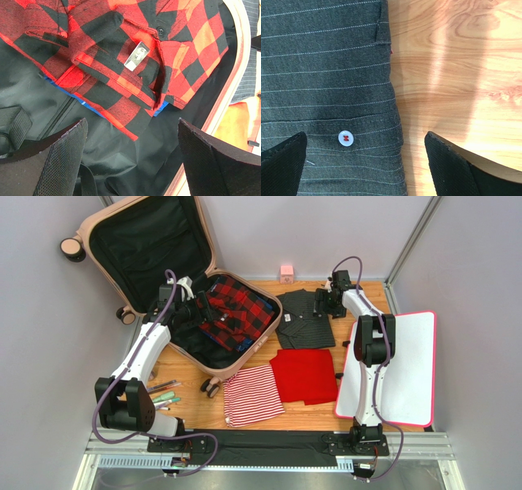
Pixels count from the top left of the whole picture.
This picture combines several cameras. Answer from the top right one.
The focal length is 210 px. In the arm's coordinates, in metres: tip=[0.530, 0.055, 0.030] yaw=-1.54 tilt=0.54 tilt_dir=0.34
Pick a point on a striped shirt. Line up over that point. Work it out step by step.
Striped shirt: pixel (308, 65)
Going straight down, the gripper lands at: (366, 132)
Error right in the picture ≈ -0.038 m
Error up in the picture ≈ 0.047 m
Picture right, in the arm's axes = (cos(yaw), sin(yaw)) = (cos(-1.54), sin(-1.54)) = (0.031, -1.000)
Picture up, in the arm's axes = (-sin(yaw), cos(yaw)) = (1.000, 0.031)
Move = error right · picture right + error up · picture up = -0.038 · (0.031, -1.000) + 0.047 · (1.000, 0.031) = (0.046, 0.039) m
Target = tip + move = (0.530, 0.055) + (0.046, 0.039) = (0.576, 0.094) m
Distance to move = √(0.046² + 0.039²) = 0.060 m
Lined up before the move (within 0.02 m)? 0.060 ≥ 0.02, so no
